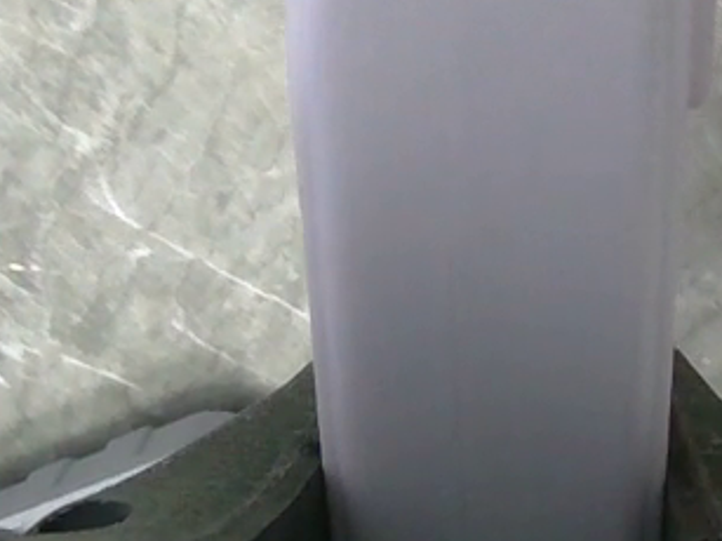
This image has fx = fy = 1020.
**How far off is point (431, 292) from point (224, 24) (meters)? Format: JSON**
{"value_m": 0.146}

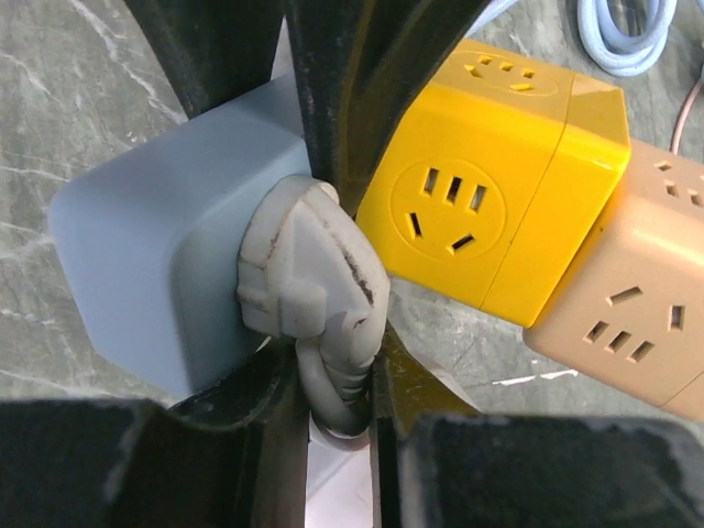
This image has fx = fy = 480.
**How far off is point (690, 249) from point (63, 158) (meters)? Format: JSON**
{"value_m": 0.227}

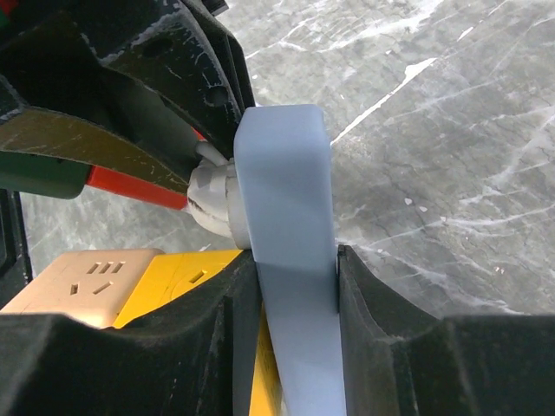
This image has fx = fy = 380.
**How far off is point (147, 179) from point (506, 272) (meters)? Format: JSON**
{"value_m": 0.184}

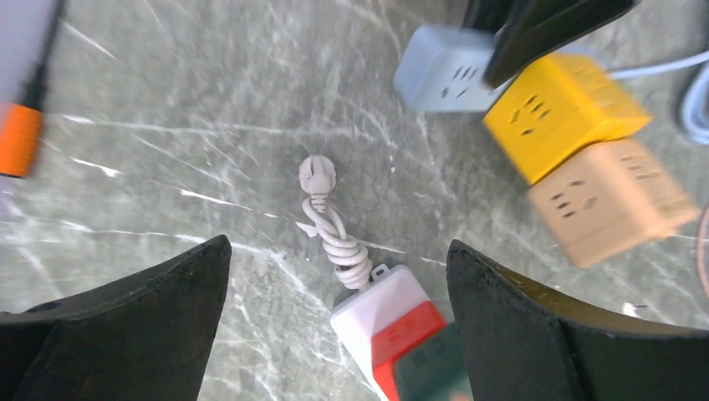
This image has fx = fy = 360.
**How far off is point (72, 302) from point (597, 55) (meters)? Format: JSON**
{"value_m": 0.400}

